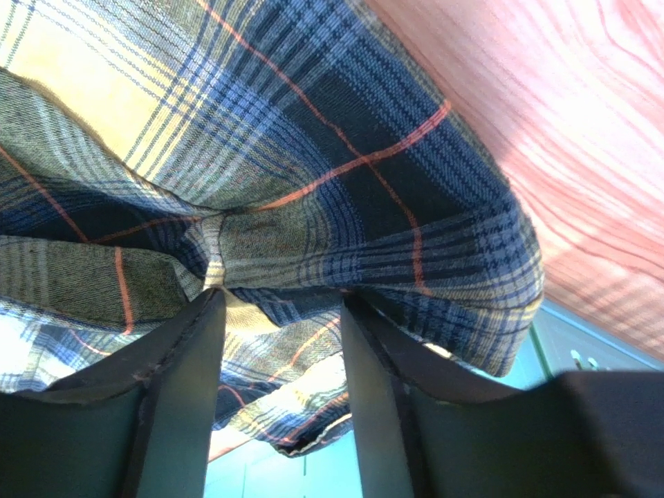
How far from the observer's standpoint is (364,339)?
107mm

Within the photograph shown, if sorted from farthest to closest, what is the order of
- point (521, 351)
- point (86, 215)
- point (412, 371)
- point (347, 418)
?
1. point (347, 418)
2. point (521, 351)
3. point (86, 215)
4. point (412, 371)

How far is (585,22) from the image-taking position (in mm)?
116

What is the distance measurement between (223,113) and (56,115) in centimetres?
4.7

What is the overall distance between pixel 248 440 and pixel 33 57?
30.9cm

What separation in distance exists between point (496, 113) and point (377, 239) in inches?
1.99

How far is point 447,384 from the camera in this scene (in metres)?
0.072

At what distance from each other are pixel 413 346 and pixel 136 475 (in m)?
0.057

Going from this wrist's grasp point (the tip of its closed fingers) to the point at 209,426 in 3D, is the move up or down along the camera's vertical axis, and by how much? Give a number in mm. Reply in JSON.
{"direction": "down", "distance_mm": 34}

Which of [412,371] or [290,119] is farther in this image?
[290,119]

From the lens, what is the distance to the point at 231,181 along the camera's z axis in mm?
131

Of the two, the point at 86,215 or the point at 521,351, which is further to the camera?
the point at 521,351

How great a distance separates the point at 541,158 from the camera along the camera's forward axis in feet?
0.482

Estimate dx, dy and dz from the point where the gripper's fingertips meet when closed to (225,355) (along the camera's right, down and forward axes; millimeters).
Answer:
(-29, 29, 40)

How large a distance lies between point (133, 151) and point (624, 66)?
136 mm

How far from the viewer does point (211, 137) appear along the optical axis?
4.75 inches

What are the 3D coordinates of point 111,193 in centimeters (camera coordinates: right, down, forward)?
(-7.1, -1.8, 13.7)

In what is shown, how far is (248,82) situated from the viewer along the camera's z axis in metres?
0.109

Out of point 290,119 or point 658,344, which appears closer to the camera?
point 290,119

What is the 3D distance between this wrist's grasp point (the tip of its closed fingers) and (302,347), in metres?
0.048

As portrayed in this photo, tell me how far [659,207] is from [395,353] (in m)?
0.128

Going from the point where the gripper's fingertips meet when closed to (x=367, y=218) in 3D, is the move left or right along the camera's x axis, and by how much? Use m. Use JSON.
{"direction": "right", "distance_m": 0.027}

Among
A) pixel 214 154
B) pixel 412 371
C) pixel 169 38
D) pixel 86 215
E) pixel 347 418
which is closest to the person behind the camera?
pixel 412 371

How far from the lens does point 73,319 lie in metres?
0.155

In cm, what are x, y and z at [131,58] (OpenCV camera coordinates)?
(-5.0, -4.8, 10.6)

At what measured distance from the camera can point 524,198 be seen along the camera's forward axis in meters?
0.159

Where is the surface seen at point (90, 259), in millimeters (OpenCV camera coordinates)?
(-88, 4, 153)
